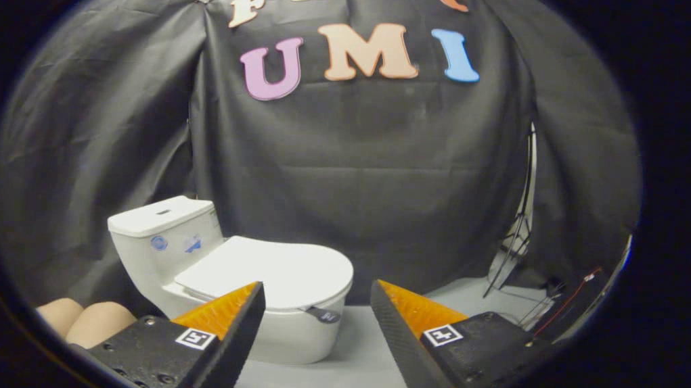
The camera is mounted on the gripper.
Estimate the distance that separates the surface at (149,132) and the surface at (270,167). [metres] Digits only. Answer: 0.548
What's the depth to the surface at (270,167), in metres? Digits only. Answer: 0.781
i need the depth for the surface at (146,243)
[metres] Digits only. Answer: 0.286
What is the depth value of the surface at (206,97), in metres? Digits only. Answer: 0.720
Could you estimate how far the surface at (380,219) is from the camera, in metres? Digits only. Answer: 0.773
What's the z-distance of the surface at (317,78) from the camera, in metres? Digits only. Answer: 0.689
